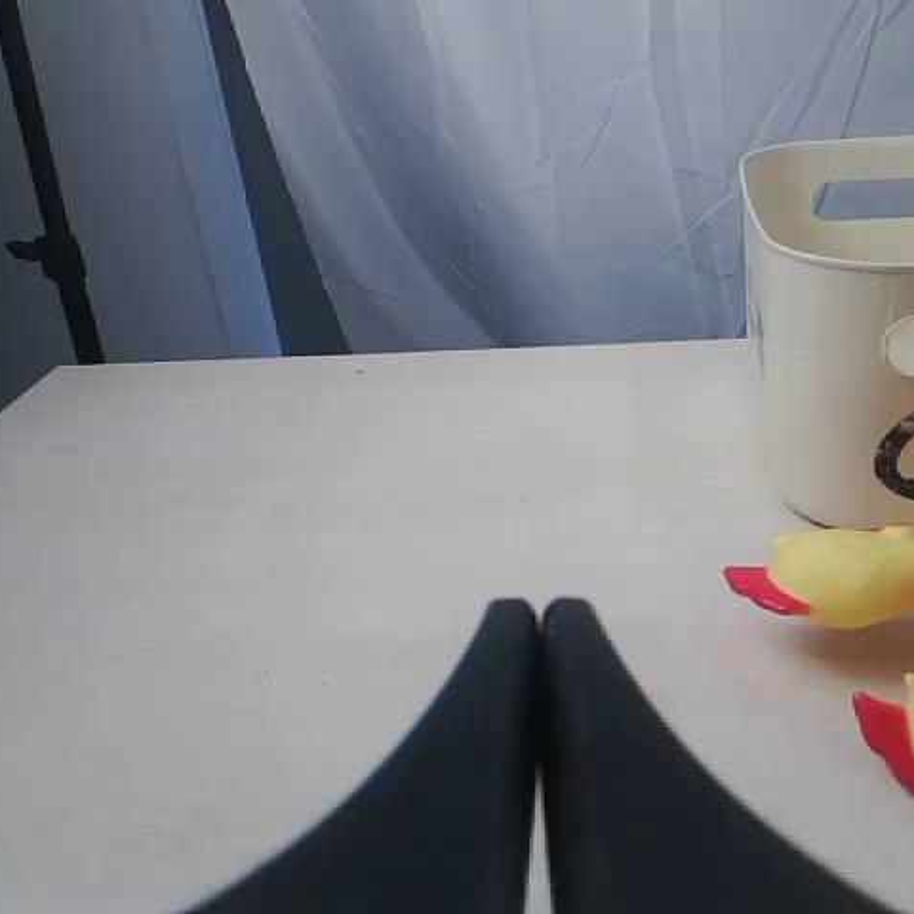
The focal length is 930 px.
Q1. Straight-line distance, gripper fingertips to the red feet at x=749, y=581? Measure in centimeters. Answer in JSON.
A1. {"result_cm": 28.1}

